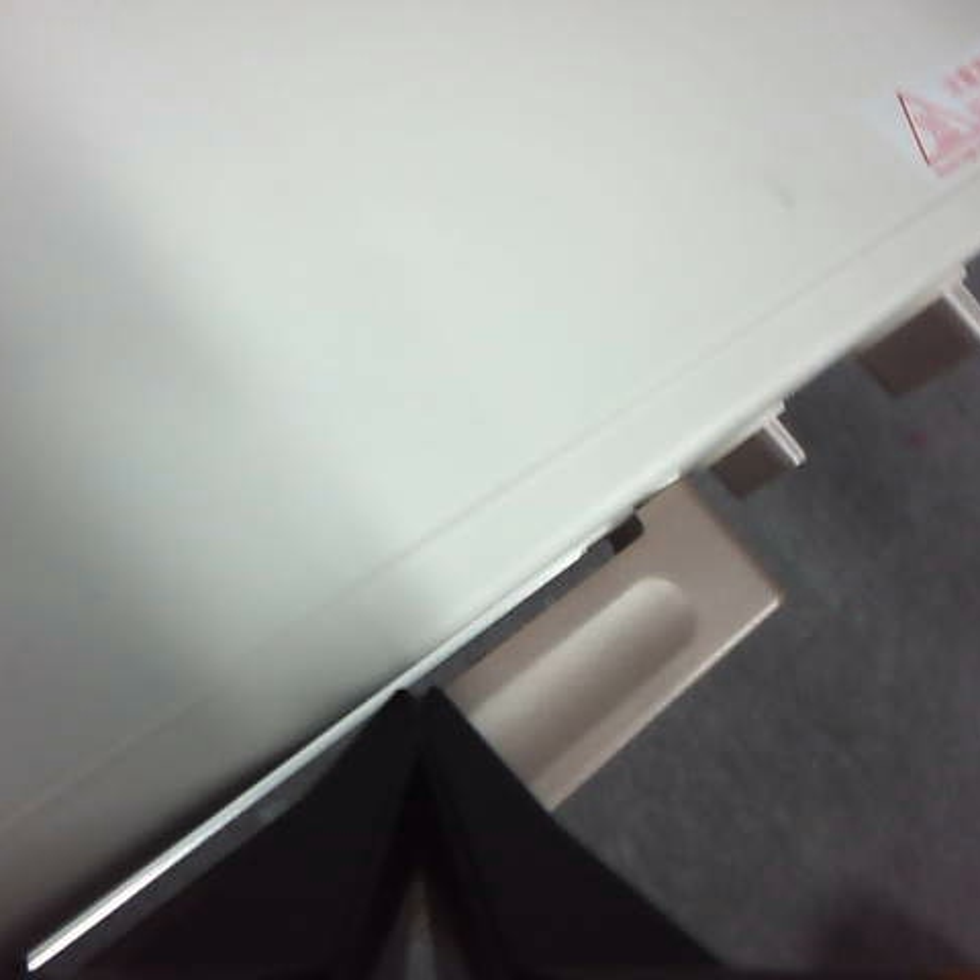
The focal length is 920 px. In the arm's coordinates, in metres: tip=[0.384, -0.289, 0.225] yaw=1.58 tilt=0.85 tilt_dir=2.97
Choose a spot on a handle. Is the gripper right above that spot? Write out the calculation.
Handle: at (617, 664)
Where the gripper would land: (426, 713)
Offset right in the picture ~ 0.028 m
Offset up in the picture ~ 0.008 m
Picture right, in the arm's axes = (cos(yaw), sin(yaw)) = (cos(1.58), sin(1.58)) = (-0.009, 1.000)
Picture up, in the arm's axes = (-sin(yaw), cos(yaw)) = (-1.000, -0.009)
Move = offset right * picture right + offset up * picture up = 0.028 * (-0.009, 1.000) + 0.008 * (-1.000, -0.009) = (-0.008, 0.028) m
New position = tip + move = (0.384, -0.289) + (-0.008, 0.028) = (0.376, -0.261) m
Length of the move = sqrt((-0.008)**2 + 0.028**2) = 0.029 m
Lined up (within 0.02 m)? 0.029 >= 0.02, so no
